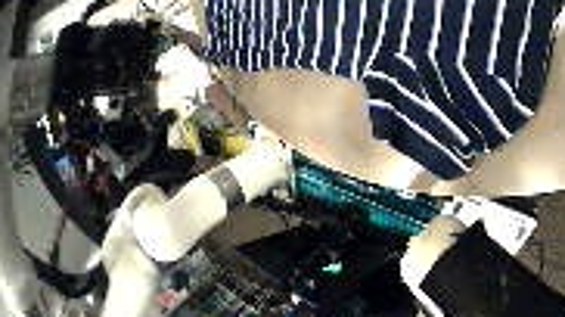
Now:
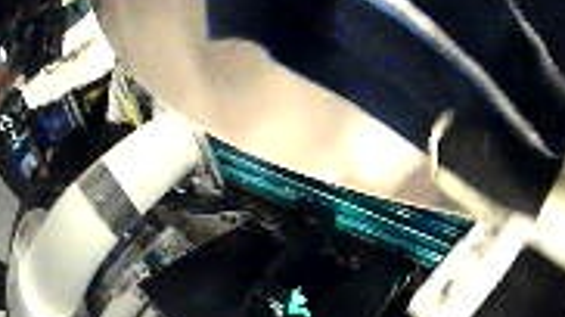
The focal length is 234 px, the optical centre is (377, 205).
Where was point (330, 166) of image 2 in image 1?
[376, 173]
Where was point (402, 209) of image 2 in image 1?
[408, 206]
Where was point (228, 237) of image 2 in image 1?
[293, 231]
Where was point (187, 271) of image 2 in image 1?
[267, 245]
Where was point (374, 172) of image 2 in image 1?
[392, 175]
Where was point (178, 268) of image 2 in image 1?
[260, 243]
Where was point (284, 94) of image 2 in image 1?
[361, 146]
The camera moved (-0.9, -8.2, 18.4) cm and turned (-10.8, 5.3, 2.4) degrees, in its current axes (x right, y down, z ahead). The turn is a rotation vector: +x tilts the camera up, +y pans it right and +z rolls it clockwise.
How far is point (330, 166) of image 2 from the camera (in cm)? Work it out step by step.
Match in image 1: (376, 173)
Lens distortion: small
Corrected for the turn = (376, 173) rotated by (10.8, -5.3, -2.4) degrees = (351, 127)
Parallax in y = 127 - 166 = -39 px
Pixels from centre = 127 - 205 = -78 px
Depth = (focal length * move down - pixels from centre * move ahead) / parallax = (234 * (-8.2) - (-78) * 18.4) / (-39) = (-1918.8 - (-1435.2)) / (-39) = -483.6 / (-39) = 12.4 cm
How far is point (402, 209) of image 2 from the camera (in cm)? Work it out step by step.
Match in image 1: (408, 206)
Lens distortion: small
Corrected for the turn = (408, 206) rotated by (10.8, -5.3, -2.4) degrees = (386, 161)
Parallax in y = 161 - 209 = -48 px
Pixels from centre = 161 - 205 = -44 px
Depth = (focal length * move down - pixels from centre * move ahead) / parallax = (234 * (-8.2) - (-44) * 18.4) / (-48) = (-1918.8 - (-809.6)) / (-48) = -1109.2 / (-48) = 23.1 cm
